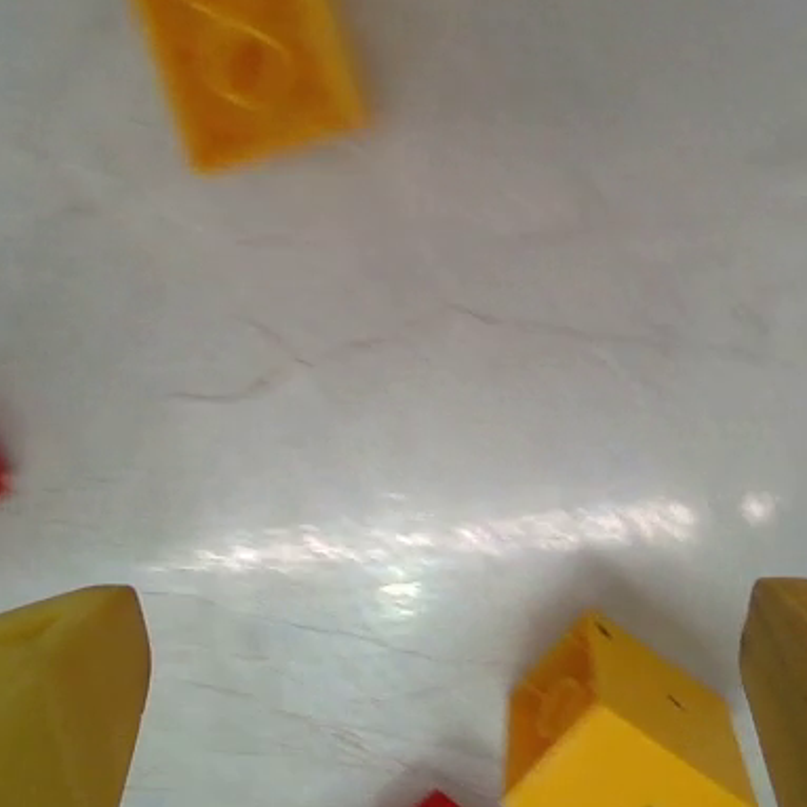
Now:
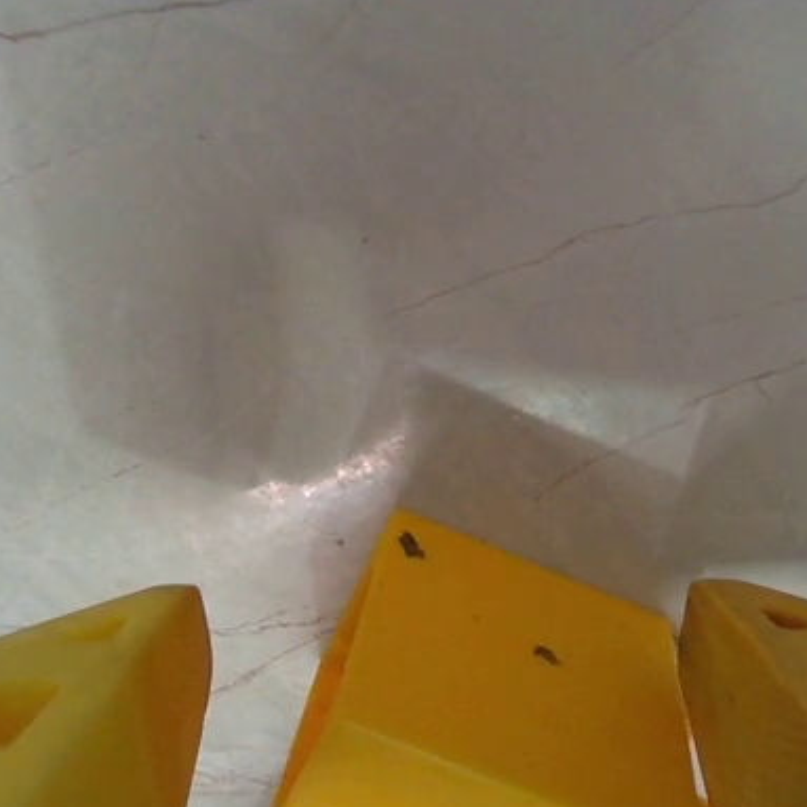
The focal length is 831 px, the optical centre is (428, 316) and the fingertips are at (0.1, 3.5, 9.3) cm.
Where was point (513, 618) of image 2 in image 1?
[659, 680]
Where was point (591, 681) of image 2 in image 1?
[696, 721]
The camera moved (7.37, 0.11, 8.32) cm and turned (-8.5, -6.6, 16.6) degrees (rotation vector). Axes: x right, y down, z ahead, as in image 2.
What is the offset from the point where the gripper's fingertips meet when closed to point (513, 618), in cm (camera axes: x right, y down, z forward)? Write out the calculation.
In image 1: (659, 680)
Lens distortion: small
With the camera's turn undone = (659, 680) rotated by (8.5, 6.6, -16.6) degrees = (830, 462)
Parallax in x = 830 - 513 = 317 px
Pixels from centre = 830 - 428 = 402 px
Depth = (focal length * move right - pixels from centre * move ahead) / parallax = (831 * 7.37 - 402 * 8.32) / 317 = (6124.47 - 3344.64) / 317 = 2779.83 / 317 = 8.8 cm
Right of the camera = (x - centre x) * depth / focal length = (513 - 428) * 8.8 / 831 = 0.9 cm
Down from the camera = (y - centre y) * depth / focal length = (618 - 316) * 8.8 / 831 = 3.2 cm
From the fingertips = (right, down, depth) - fingertips = (0.9, 3.2, 8.8) - (0.1, 3.5, 9.3) = (0.8, -0.3, -0.5) cm
Between the fingers? yes
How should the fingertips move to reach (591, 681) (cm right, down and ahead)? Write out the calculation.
In image 1: (696, 721)
Lens distortion: small
With the camera's turn undone = (696, 721) rotated by (8.5, 6.6, -16.6) degrees = (877, 491)
Parallax in x = 877 - 591 = 286 px
Pixels from centre = 877 - 428 = 449 px
Depth = (focal length * move right - pixels from centre * move ahead) / parallax = (831 * 7.37 - 449 * 8.32) / 286 = (6124.47 - 3735.68) / 286 = 2388.79 / 286 = 8.4 cm
Right of the camera = (x - centre x) * depth / focal length = (591 - 428) * 8.4 / 831 = 1.6 cm
Down from the camera = (y - centre y) * depth / focal length = (681 - 316) * 8.4 / 831 = 3.7 cm
From the fingertips = (right, down, depth) - fingertips = (1.6, 3.7, 8.4) - (0.1, 3.5, 9.3) = (1.5, 0.2, -0.9) cm
Between the fingers? yes
